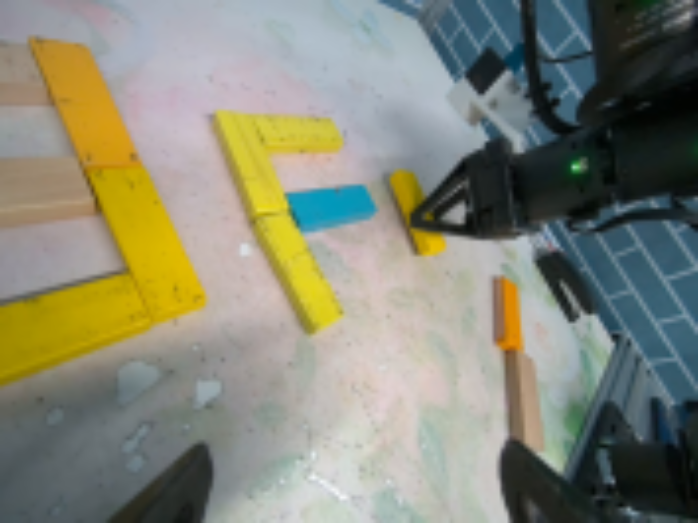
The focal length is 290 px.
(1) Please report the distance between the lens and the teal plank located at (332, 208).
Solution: approx. 0.260 m
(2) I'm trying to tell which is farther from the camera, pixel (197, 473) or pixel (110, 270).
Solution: pixel (110, 270)
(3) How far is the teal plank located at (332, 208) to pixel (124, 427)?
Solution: approx. 0.192 m
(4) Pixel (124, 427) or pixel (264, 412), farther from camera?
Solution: pixel (264, 412)
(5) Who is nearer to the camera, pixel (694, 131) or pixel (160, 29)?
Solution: pixel (694, 131)
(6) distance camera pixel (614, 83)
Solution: approx. 0.170 m
